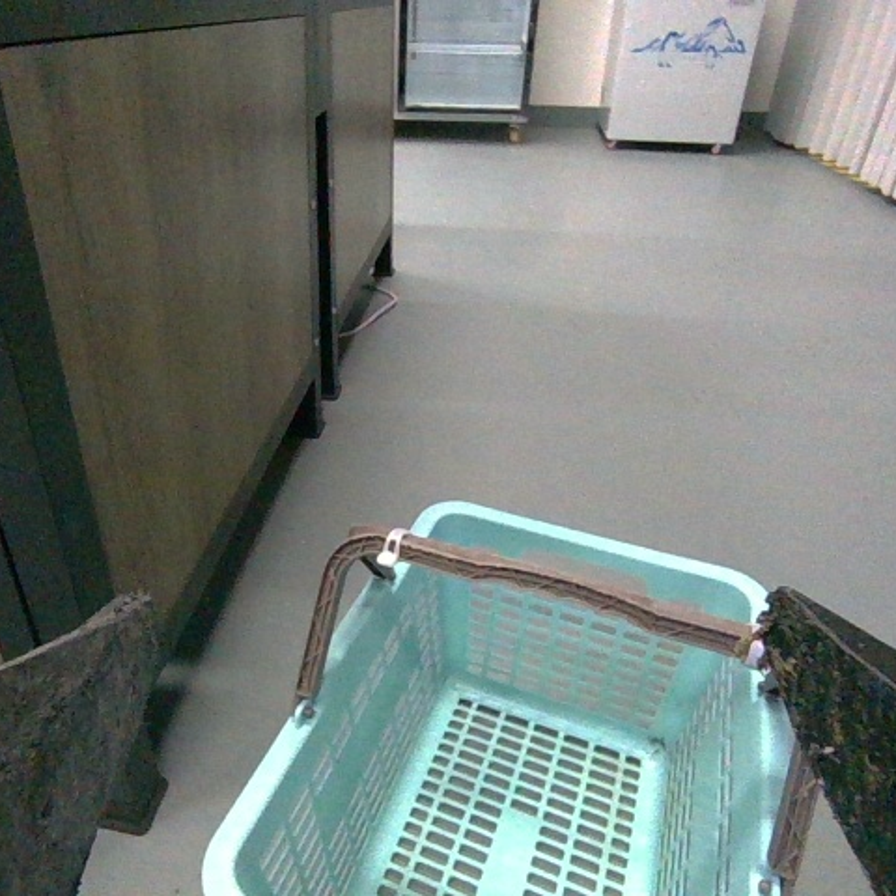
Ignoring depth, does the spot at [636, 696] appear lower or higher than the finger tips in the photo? The spot at [636, 696] is lower in the photo.
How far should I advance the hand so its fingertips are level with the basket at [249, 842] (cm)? Looks like 15.8 cm.
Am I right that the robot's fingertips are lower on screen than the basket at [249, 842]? No.
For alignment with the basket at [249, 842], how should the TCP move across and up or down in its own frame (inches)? The gripper should go 3.0 in left and 12.0 in down.
